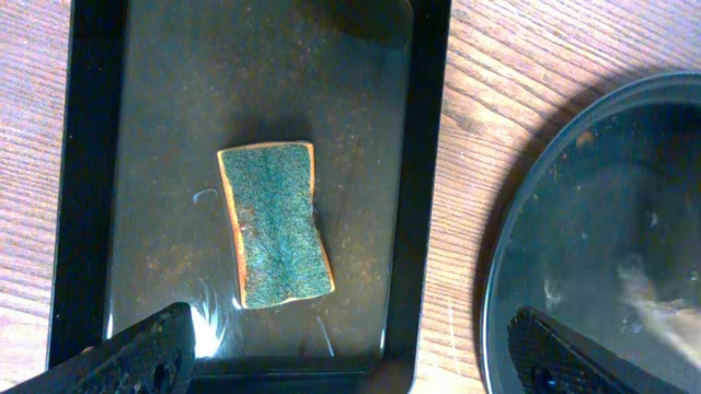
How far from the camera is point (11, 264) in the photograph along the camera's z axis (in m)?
0.196

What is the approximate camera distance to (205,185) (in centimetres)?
21.6

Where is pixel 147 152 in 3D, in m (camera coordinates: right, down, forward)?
(-0.121, -0.027, 0.208)

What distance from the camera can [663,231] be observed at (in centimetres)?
29.0

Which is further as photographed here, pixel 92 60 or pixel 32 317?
pixel 32 317

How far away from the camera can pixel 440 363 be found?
255 mm

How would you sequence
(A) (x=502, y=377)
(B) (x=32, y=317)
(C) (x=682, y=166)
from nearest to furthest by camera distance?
(B) (x=32, y=317) → (A) (x=502, y=377) → (C) (x=682, y=166)

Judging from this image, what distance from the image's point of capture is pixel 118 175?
20.5 centimetres

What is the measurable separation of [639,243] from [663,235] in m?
0.025

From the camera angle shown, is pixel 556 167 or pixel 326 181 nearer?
pixel 326 181

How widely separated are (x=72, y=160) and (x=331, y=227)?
0.466ft

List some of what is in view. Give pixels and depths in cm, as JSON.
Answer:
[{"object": "round tray", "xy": [593, 219], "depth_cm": 27.5}, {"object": "small rectangular black tray", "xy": [94, 164], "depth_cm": 18.7}]

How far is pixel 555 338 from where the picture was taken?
75 millimetres

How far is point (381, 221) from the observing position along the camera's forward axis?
241 mm

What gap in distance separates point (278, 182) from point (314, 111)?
59 millimetres

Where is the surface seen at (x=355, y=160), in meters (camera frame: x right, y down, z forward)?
(0.001, -0.025, 0.235)

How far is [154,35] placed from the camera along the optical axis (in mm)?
207

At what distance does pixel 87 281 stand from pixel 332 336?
0.477 feet
